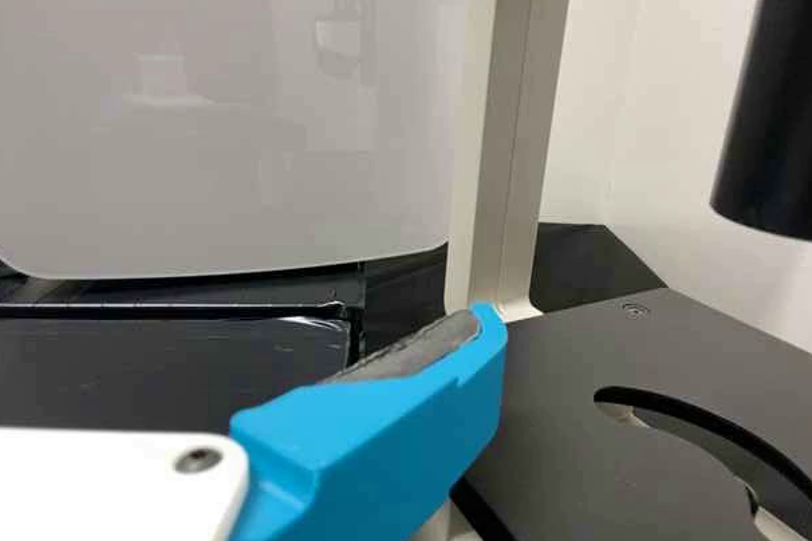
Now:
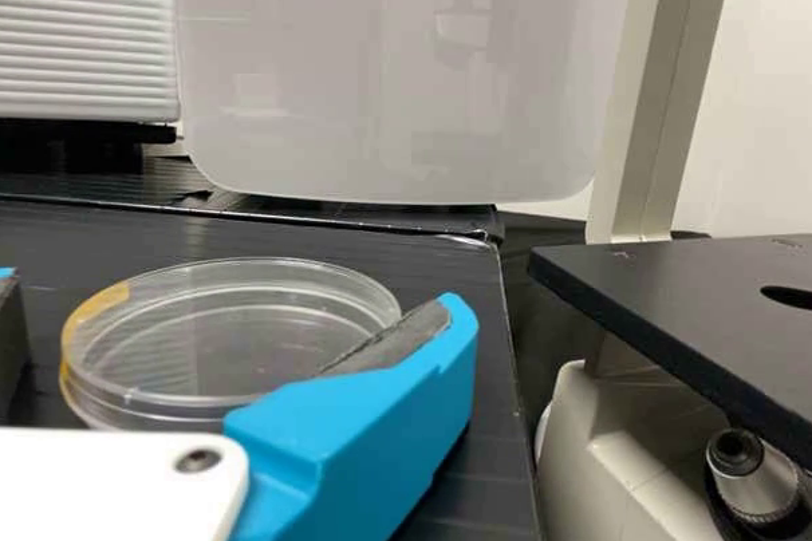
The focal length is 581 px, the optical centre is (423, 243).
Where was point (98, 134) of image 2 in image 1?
out of view
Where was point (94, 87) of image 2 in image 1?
out of view
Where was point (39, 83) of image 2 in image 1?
out of view
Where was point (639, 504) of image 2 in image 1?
out of view
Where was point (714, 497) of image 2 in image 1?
out of view
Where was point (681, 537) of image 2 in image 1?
out of view
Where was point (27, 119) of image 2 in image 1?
out of view
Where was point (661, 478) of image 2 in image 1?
out of view
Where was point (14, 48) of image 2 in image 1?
out of view
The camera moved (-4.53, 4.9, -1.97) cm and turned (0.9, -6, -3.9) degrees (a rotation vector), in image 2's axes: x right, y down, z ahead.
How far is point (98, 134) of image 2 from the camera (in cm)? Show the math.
Same point in image 1: out of view, so can't triangulate
Estimated depth ≈ 46.9 cm
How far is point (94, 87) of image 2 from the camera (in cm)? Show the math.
Same point in image 1: out of view, so can't triangulate
Estimated depth ≈ 43.3 cm
